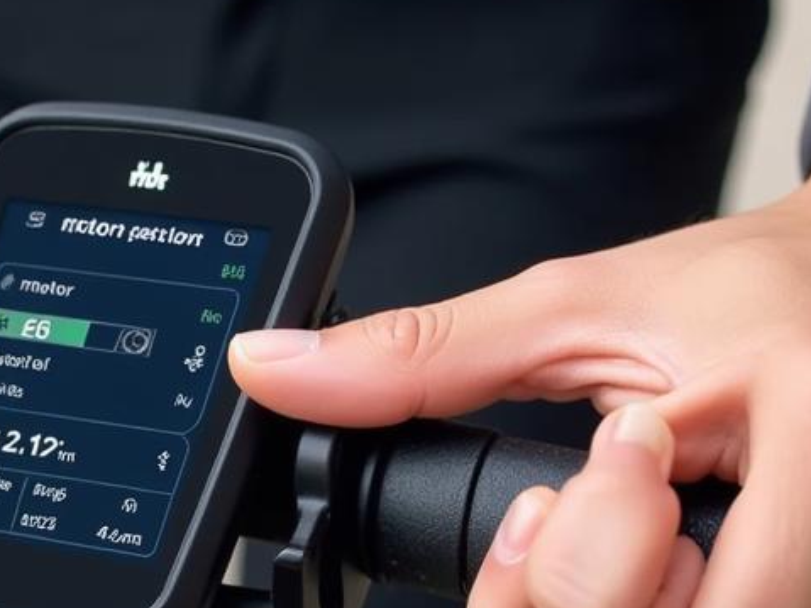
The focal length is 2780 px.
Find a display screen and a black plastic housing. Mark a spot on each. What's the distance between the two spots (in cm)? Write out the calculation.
Display screen: at (90, 373), depth ≈ 48.7 cm
Black plastic housing: at (226, 437), depth ≈ 47.4 cm
Gap across the image ≈ 2.6 cm
Depth gap = 48.7 − 47.4 = 1.3 cm
Distance = √(gap across the image² + depth gap²) = √(2.6² + 1.3²) = 2.9 cm
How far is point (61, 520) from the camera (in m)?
0.48
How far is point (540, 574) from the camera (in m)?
0.45
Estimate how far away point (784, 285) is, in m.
0.47
